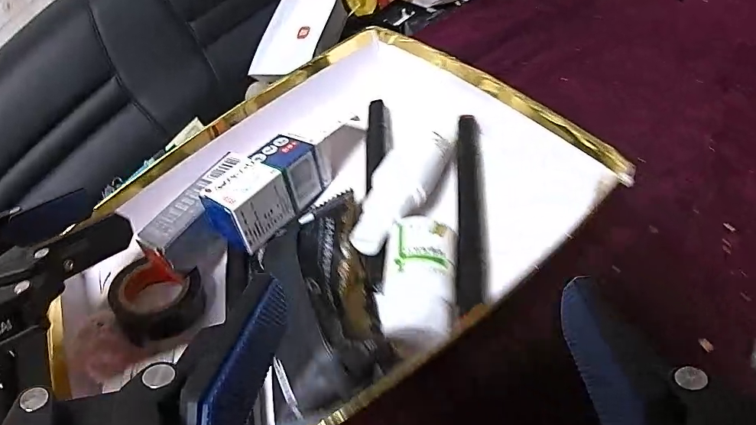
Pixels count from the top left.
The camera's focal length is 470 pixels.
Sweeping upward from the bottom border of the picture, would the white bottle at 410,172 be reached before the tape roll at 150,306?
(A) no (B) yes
A
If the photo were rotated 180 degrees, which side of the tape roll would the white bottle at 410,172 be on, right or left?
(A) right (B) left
B
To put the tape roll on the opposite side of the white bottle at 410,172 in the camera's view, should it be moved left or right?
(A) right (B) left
A
